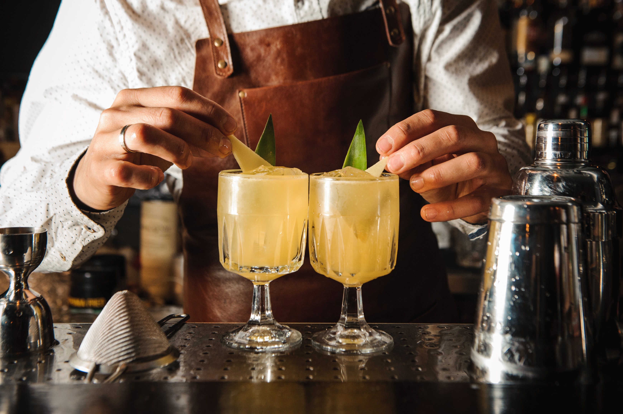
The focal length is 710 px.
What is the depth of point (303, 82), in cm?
77.9
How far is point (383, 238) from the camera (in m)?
0.57
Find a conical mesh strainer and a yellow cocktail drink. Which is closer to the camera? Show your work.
Conical mesh strainer: pixel (124, 337), depth ≈ 50.0 cm
Yellow cocktail drink: pixel (354, 249), depth ≈ 56.3 cm
Depths: 50.0 < 56.3
Answer: conical mesh strainer
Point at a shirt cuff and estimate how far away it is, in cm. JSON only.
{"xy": [73, 224], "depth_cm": 71.8}
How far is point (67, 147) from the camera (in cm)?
76.7
